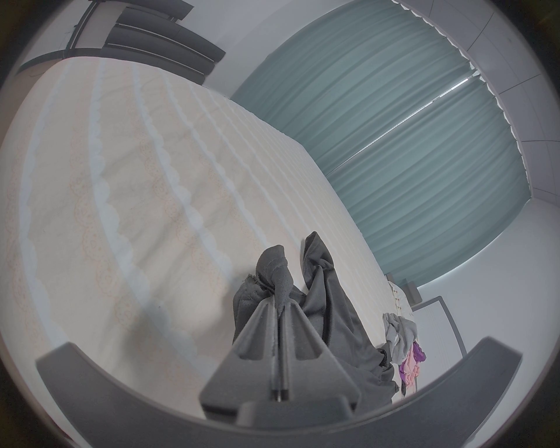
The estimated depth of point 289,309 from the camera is 8 centimeters.
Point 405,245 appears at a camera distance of 132 centimeters.
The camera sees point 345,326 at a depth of 22 centimeters.
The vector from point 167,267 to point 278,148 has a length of 55 centimeters.
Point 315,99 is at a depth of 130 centimeters.
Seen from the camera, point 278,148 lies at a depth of 54 centimeters.
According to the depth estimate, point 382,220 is 137 centimeters from the camera.
